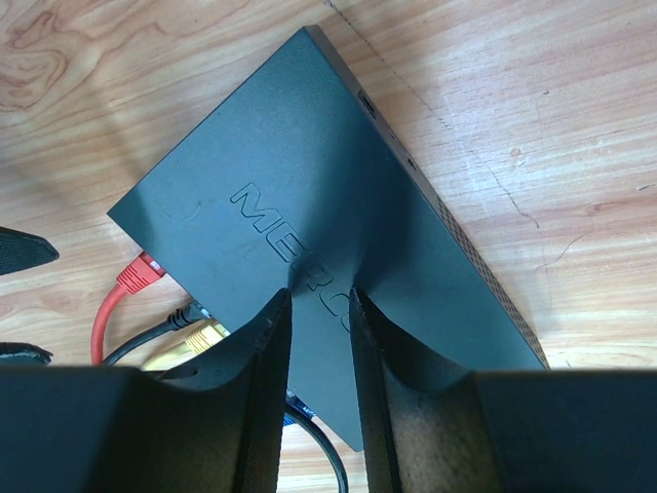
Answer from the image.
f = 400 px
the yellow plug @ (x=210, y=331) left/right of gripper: left
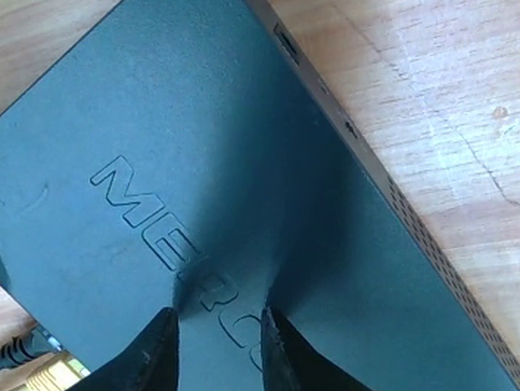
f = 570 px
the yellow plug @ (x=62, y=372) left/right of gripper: left
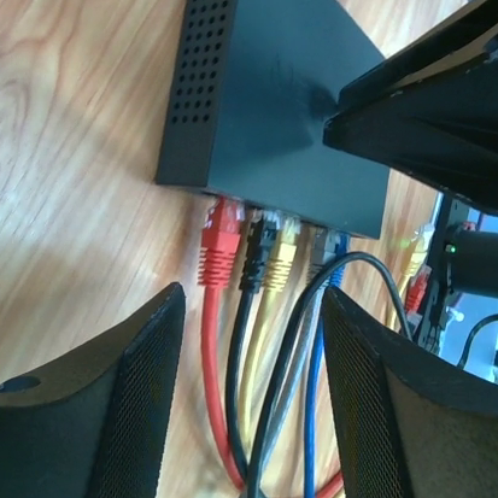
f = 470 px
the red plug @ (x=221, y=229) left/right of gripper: left
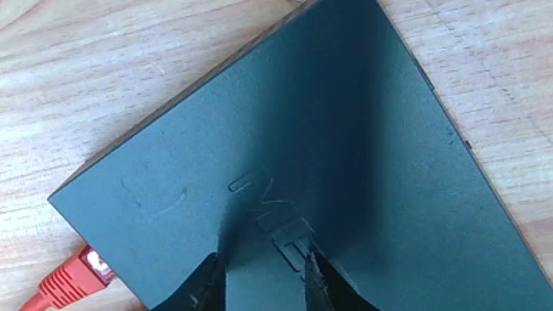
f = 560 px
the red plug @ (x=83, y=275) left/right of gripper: left
